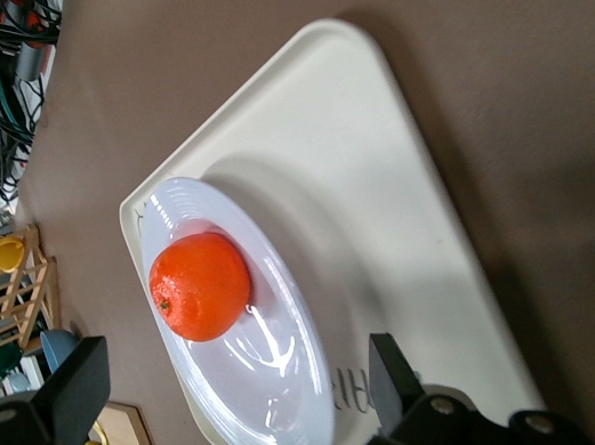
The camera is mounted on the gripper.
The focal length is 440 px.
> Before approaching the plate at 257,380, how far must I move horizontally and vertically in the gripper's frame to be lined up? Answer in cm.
0.3 cm to the right, 12.6 cm down
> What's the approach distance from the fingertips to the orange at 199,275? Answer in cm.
12.6 cm
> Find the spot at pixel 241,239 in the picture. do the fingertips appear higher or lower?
lower
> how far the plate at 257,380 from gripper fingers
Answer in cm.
22.1 cm
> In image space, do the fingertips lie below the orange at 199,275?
yes
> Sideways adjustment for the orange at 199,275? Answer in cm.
3.4 cm to the left
